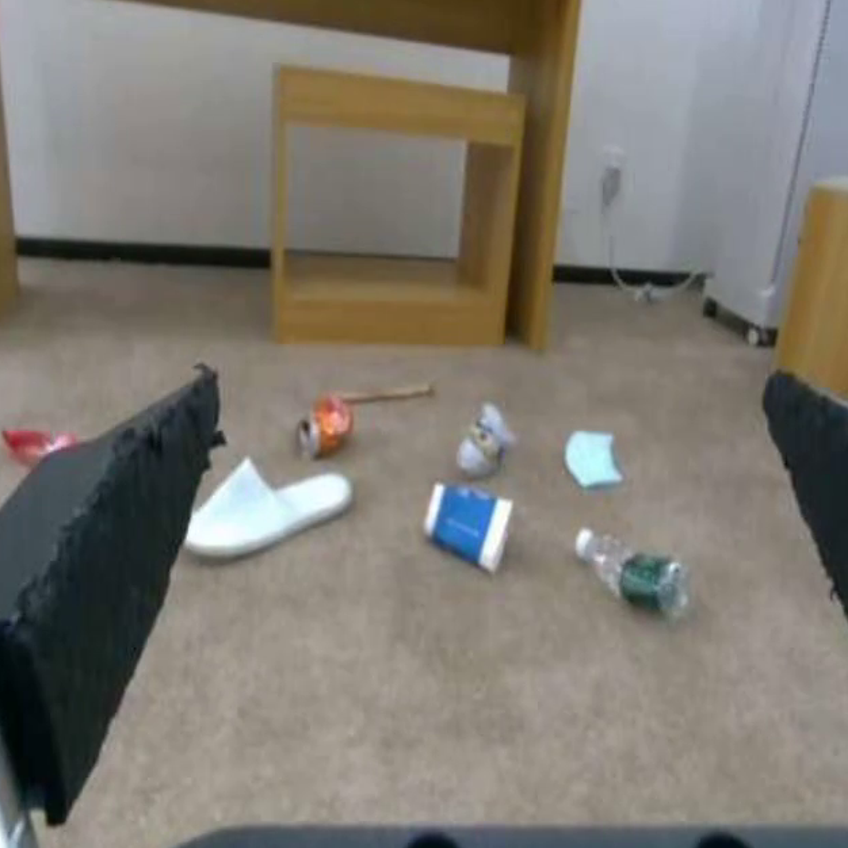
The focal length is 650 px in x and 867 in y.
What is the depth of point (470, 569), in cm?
91.8
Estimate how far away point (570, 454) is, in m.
1.212
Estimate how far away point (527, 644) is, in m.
0.810
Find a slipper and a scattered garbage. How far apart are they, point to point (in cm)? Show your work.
Slipper: pixel (248, 515), depth ~ 90.5 cm
Scattered garbage: pixel (650, 583), depth ~ 85.9 cm
Offset in the image plane ~ 55.1 cm
Depth offset = 90.5 - 85.9 = 4.6 cm
Total distance = sqrt(offset in the image plane**2 + depth offset**2) = sqrt(55.1**2 + 4.6**2) = 55.3 cm
